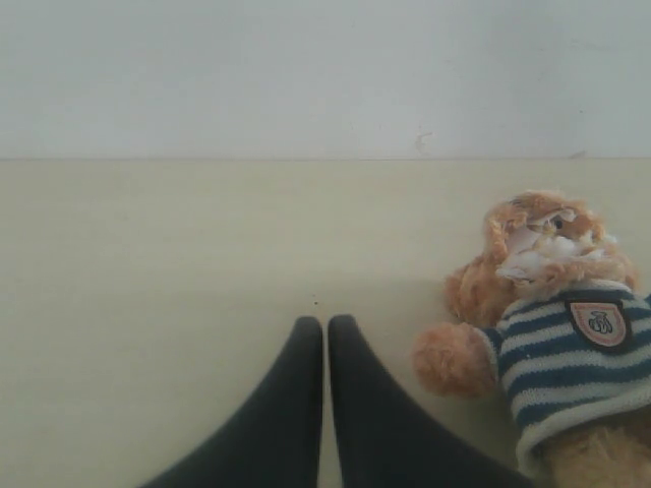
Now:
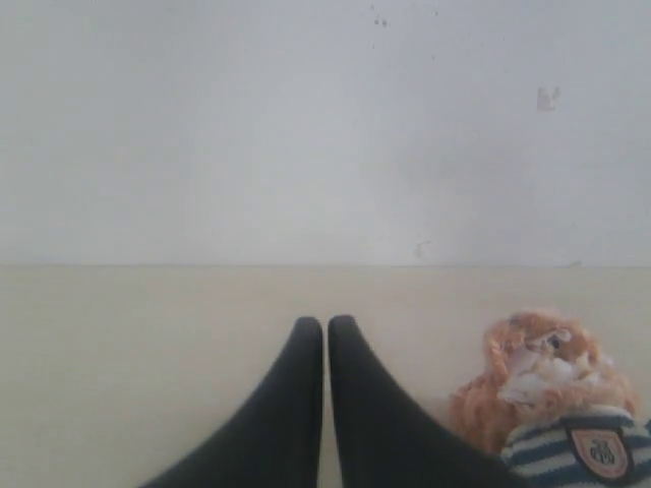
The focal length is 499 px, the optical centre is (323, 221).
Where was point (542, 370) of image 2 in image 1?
[543, 248]
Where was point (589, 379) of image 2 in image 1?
[592, 255]
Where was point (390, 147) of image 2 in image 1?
[392, 27]
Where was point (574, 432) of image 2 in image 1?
[573, 305]
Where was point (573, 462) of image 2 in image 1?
[570, 332]
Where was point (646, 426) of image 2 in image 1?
[646, 299]
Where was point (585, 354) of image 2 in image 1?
[588, 233]
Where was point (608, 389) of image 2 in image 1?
[611, 265]
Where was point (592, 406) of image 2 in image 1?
[593, 280]
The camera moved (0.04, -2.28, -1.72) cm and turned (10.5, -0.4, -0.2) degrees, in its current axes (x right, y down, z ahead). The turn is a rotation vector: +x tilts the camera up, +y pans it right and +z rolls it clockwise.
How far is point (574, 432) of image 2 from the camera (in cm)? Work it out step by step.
Match in image 1: (573, 305)
Lens distortion: small
Corrected for the turn = (573, 305) rotated by (-10.5, 0.4, 0.2) degrees = (590, 405)
Shift in y = 405 − 432 = -27 px
Pixels from centre = 405 − 221 = 184 px
Depth = (focal length × move down − pixels from centre × move ahead) / shift = (499 × (-2.28) − 184 × (-1.72)) / (-27) = (-1137.72 − (-316.48)) / (-27) = -821.24 / (-27) = 30.4 cm
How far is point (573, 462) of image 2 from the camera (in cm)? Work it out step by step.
Match in image 1: (570, 332)
Lens distortion: small
Corrected for the turn = (570, 332) rotated by (-10.5, 0.4, 0.2) degrees = (589, 435)
Shift in y = 435 − 462 = -27 px
Pixels from centre = 435 − 221 = 214 px
Depth = (focal length × move down − pixels from centre × move ahead) / shift = (499 × (-2.28) − 214 × (-1.72)) / (-27) = (-1137.72 − (-368.08)) / (-27) = -769.64 / (-27) = 28.5 cm
